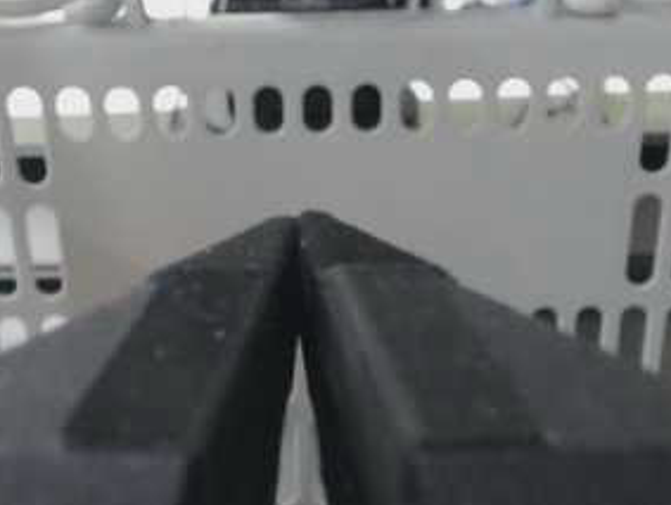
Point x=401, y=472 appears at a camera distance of 9 cm.
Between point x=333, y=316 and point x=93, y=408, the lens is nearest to point x=93, y=408.
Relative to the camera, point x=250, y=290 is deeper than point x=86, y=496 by 4 cm.
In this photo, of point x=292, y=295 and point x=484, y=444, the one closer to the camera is point x=484, y=444.
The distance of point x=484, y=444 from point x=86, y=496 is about 2 cm.
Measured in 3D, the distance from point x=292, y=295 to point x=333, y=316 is 2 cm.
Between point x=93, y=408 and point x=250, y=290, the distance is 3 cm.
